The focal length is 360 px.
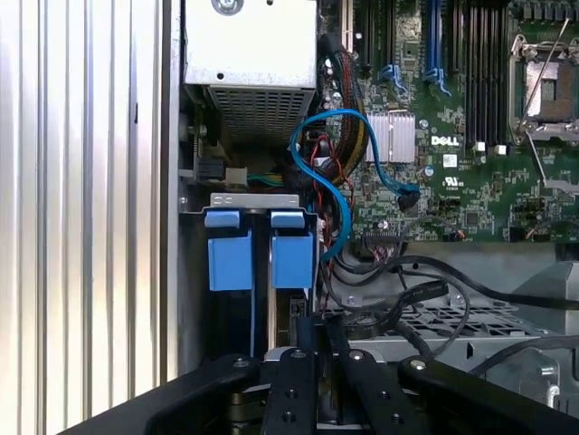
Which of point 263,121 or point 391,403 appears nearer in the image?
point 391,403

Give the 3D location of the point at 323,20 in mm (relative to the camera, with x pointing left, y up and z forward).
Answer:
(-30, 178, 314)

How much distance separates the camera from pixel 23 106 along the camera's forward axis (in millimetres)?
305

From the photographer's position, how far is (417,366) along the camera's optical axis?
3.86 inches

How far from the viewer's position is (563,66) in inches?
13.22

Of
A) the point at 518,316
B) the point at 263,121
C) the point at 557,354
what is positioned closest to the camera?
the point at 263,121

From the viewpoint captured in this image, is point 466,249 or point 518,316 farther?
point 466,249

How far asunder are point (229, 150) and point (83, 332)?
0.679 feet

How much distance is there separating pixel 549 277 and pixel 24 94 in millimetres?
455

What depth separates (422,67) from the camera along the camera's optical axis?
12.75 inches

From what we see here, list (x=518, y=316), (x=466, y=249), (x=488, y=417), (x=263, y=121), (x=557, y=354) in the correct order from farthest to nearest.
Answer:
1. (x=466, y=249)
2. (x=518, y=316)
3. (x=557, y=354)
4. (x=263, y=121)
5. (x=488, y=417)

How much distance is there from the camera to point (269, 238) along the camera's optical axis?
0.19m

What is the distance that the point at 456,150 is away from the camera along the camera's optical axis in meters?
0.33

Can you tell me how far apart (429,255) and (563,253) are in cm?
13.8

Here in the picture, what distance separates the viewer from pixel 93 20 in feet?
1.03

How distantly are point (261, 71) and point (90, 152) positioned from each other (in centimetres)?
21.5

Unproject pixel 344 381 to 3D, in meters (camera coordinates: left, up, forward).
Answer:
(-0.016, -0.044, 0.100)

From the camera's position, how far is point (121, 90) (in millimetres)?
316

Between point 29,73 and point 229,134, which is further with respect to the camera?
point 29,73

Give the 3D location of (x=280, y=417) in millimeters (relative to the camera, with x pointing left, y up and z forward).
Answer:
(2, -43, 78)

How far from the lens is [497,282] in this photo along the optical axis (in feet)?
1.14

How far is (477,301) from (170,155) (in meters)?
0.31

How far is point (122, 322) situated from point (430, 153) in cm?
31.6
